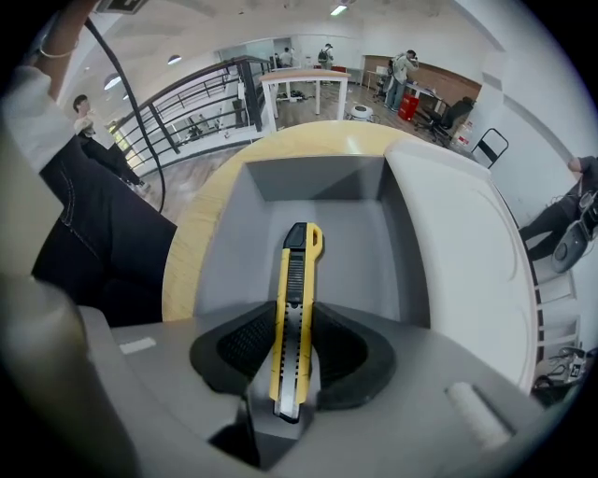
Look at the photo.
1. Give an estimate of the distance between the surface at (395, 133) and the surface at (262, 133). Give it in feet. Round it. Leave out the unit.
6
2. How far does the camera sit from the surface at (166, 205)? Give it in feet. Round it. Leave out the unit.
4
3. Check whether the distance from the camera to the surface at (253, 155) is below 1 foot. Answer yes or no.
yes
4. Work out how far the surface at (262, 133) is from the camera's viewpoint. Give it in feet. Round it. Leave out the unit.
5
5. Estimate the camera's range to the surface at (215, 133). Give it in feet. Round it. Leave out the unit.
5
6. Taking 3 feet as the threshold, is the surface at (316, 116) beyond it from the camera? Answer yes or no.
yes
